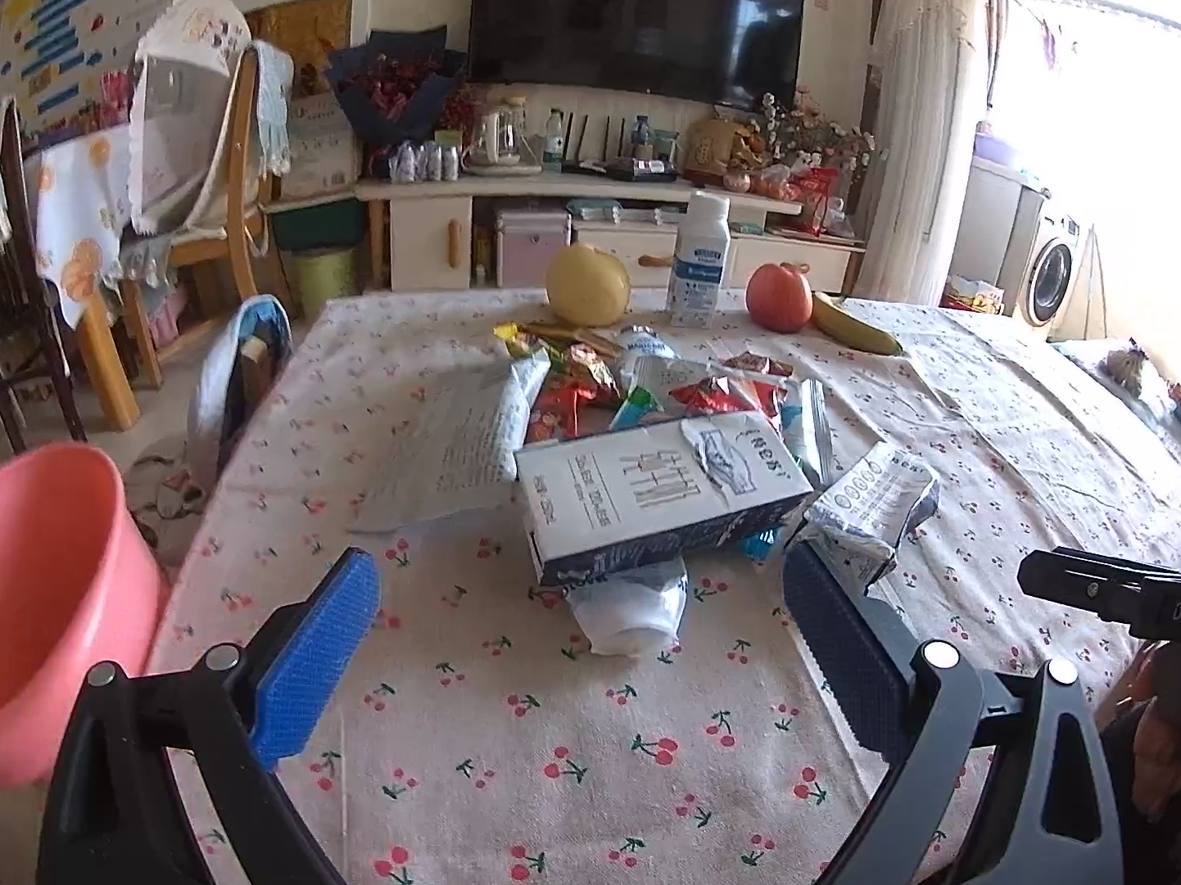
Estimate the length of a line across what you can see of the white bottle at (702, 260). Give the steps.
Physical span ≈ 5.1 cm
Edges: (673, 255), (724, 265)
Apparent span = sqrt((724 - 673)^2 + (265 - 255)^2) = 52 px
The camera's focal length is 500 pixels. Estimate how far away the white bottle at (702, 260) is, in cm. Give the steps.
Depth = focal length * physical span / apparent span = 500 * 5.1 / 52 = 49.0 cm
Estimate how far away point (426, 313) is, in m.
0.497
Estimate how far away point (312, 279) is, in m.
1.379
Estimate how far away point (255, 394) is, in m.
0.446
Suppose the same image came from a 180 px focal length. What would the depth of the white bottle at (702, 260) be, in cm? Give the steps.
Depth = focal length * physical span / apparent span = 180 * 5.1 / 52 = 17.7 cm
